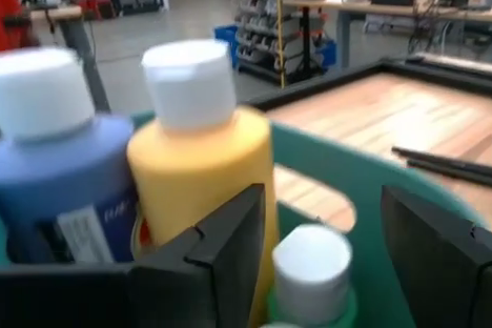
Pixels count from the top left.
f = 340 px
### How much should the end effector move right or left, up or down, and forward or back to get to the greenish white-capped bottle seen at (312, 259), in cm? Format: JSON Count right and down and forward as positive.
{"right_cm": -0.4, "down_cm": 1.9, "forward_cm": -0.5}

